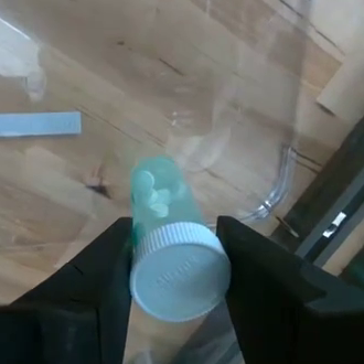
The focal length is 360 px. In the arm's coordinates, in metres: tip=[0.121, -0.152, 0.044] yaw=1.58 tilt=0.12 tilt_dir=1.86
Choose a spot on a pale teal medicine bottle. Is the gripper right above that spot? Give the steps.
Pale teal medicine bottle: pixel (159, 196)
Spot straight below the gripper: (181, 229)
Gap right in the image ≈ -0.007 m
Gap up in the image ≈ 0.009 m
Image right, in the arm's axes = (cos(yaw), sin(yaw)) = (cos(1.58), sin(1.58)) = (-0.009, 1.000)
Image up, in the arm's axes = (-sin(yaw), cos(yaw)) = (-1.000, -0.009)
Move = gap right × image right + gap up × image up = -0.007 × (-0.009, 1.000) + 0.009 × (-1.000, -0.009) = (-0.009, -0.007) m
New position = tip + move = (0.121, -0.152) + (-0.009, -0.007) = (0.112, -0.159) m
Length of the move = √((-0.009)² + (-0.007)²) = 0.011 m
Lined up (within 0.02 m)? 0.011 < 0.02, so yes
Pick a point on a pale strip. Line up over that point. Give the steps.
Pale strip: pixel (25, 125)
Spot straight below the gripper: (181, 229)
Gap right in the image ≈ -0.055 m
Gap up in the image ≈ 0.023 m
Image right, in the arm's axes = (cos(yaw), sin(yaw)) = (cos(1.58), sin(1.58)) = (-0.009, 1.000)
Image up, in the arm's axes = (-sin(yaw), cos(yaw)) = (-1.000, -0.009)
Move = gap right × image right + gap up × image up = -0.055 × (-0.009, 1.000) + 0.023 × (-1.000, -0.009) = (-0.023, -0.055) m
New position = tip + move = (0.121, -0.152) + (-0.023, -0.055) = (0.098, -0.207) m
Length of the move = √((-0.023)² + (-0.055)²) = 0.060 m
Lined up before moving (within 0.02 m)? 0.060 ≥ 0.02, so no
